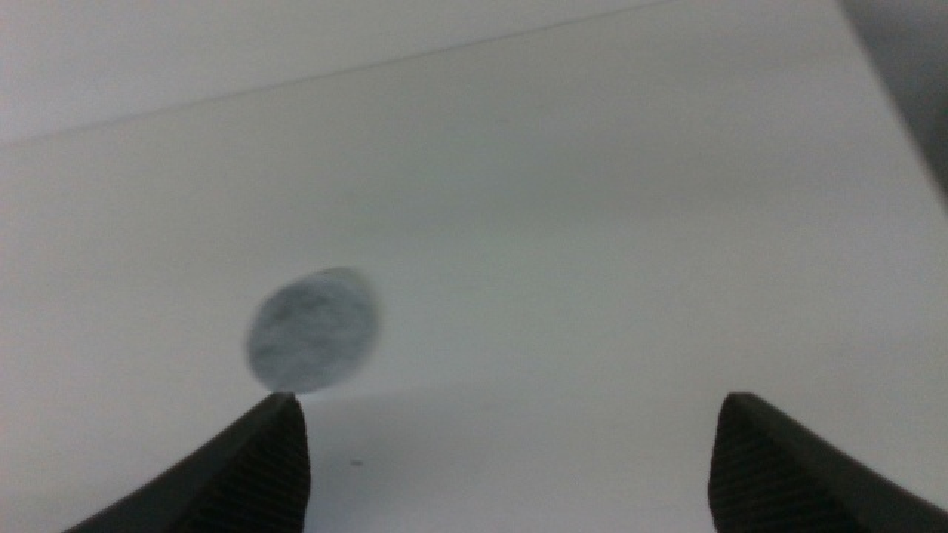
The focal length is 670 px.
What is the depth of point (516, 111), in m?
0.522
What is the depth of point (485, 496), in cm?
37.0
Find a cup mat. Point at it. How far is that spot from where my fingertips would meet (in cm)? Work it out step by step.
Where the fingertips would meet: pixel (505, 450), depth ≈ 11.9 cm
Cup mat: pixel (310, 329), depth ≈ 45.5 cm
Forward = object depth - fingertip depth = 45.5 - 11.9 = 33.6 cm
Right of the fingertips ≈ -11.2 cm
Down from the fingertips ≈ 0.8 cm
Total distance = √(forward² + right² + down²) = √(33.6² + (-11.2)² + 0.8²) = 35.4 cm
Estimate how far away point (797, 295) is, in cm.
38.7
